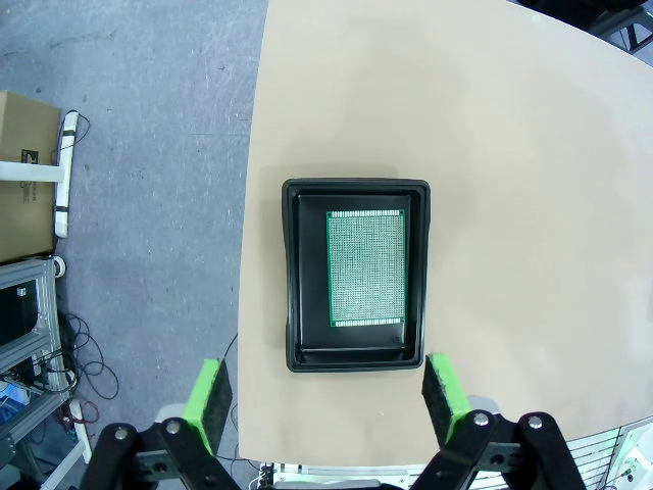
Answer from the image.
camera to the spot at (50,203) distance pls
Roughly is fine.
1.15 m
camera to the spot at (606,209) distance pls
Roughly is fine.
0.38 m
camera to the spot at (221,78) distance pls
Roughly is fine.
1.15 m
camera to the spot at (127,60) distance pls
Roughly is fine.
1.12 m
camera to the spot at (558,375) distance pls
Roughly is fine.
0.41 m
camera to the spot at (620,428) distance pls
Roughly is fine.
0.59 m
